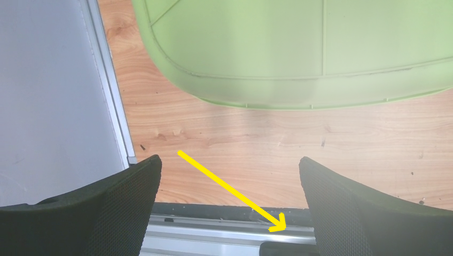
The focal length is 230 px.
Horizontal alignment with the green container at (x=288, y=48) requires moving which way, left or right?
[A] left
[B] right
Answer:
B
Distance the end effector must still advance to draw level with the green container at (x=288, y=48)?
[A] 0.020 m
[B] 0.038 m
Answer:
B
